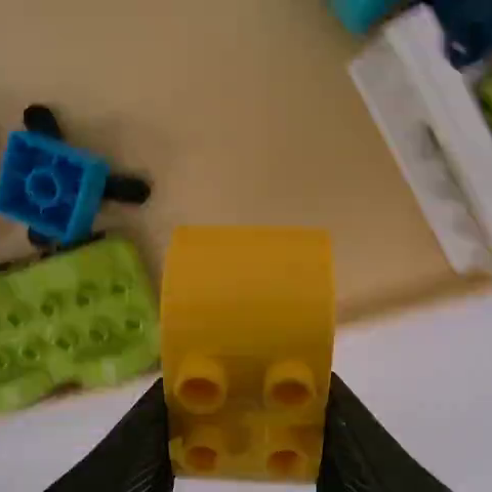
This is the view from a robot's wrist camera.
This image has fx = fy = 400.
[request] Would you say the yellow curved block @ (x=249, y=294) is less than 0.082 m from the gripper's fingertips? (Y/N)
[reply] Y
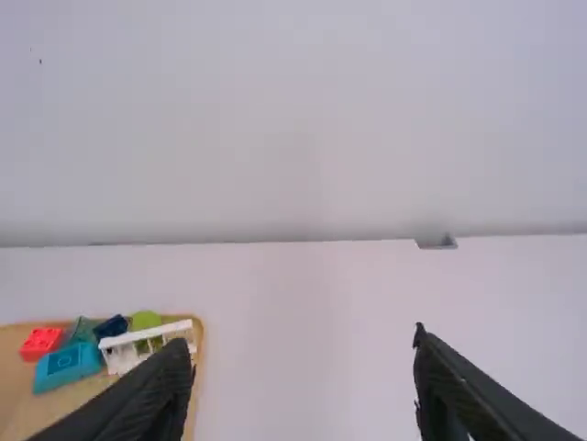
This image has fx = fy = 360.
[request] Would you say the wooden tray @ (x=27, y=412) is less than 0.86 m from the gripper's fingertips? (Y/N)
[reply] Y
